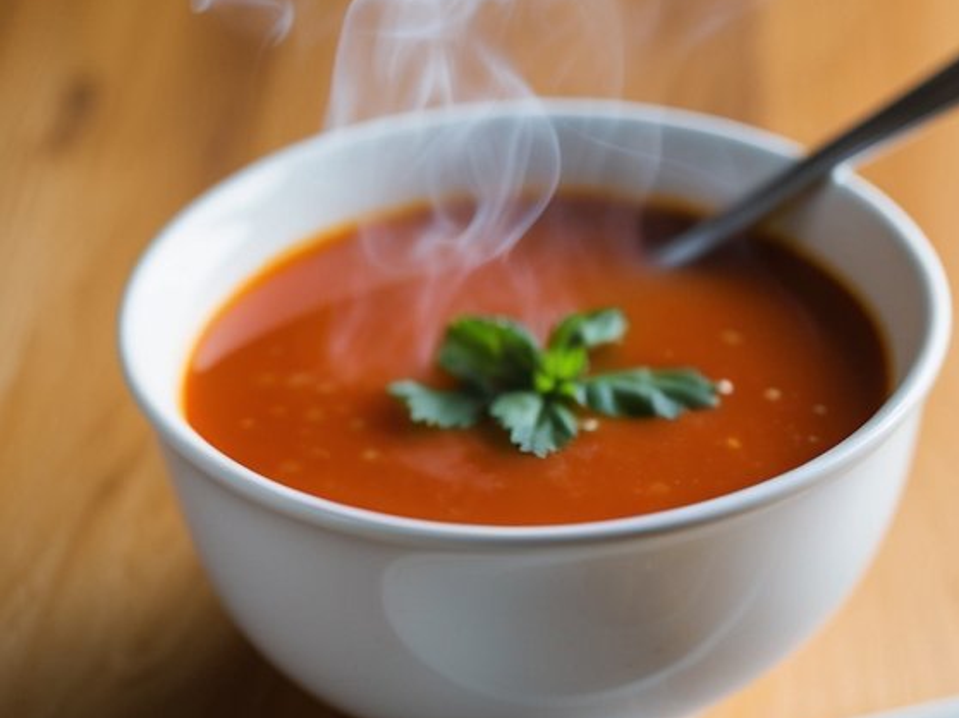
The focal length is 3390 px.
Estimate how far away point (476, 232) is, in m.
0.676
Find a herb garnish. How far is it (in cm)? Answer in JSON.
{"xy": [543, 380], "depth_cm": 61.1}
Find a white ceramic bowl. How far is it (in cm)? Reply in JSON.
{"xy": [526, 591], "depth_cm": 57.2}
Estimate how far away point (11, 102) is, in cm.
85.6
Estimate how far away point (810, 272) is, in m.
0.667
